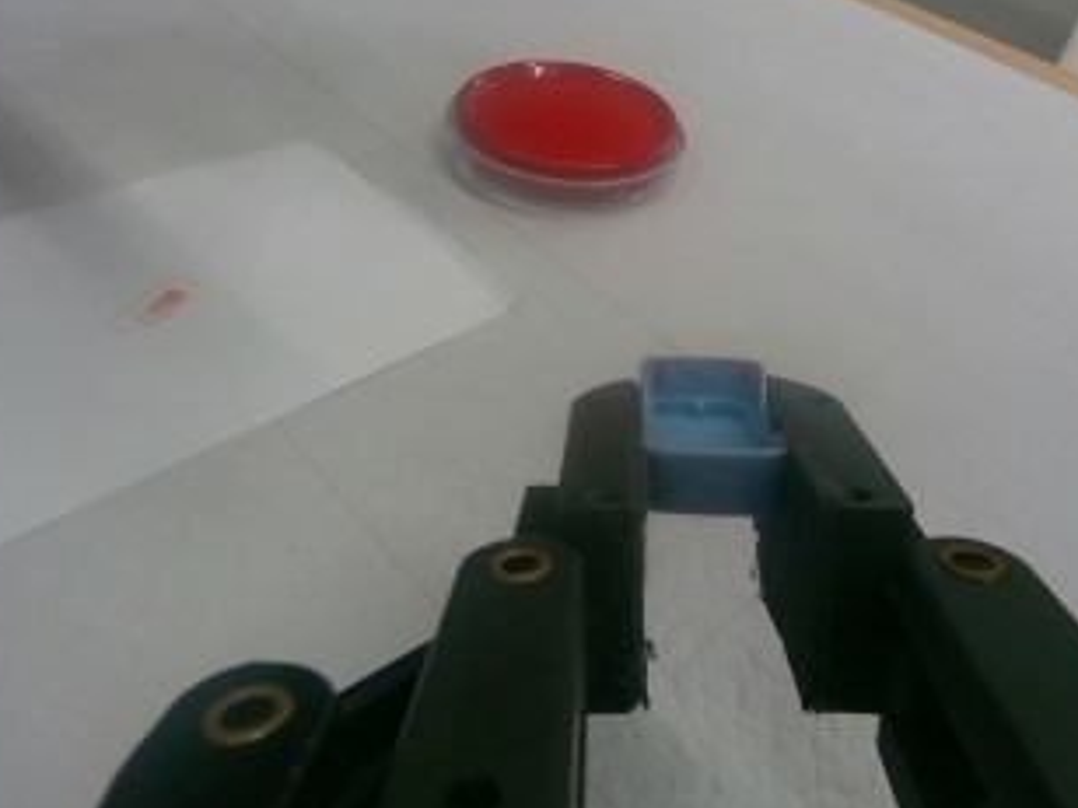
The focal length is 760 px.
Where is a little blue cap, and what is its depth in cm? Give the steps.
Position in the image: (701, 438)
Opposite edges: (642, 437), (782, 437)
Size in pixels = 782 − 642 = 140 px
Physical size ≈ 1.6 cm
Distance = focal length × physical size / size in pixels = 760 × 1.6 / 140 = 8.7 cm
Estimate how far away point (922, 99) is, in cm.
33.8
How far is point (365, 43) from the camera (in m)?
0.300
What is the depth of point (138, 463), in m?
0.158
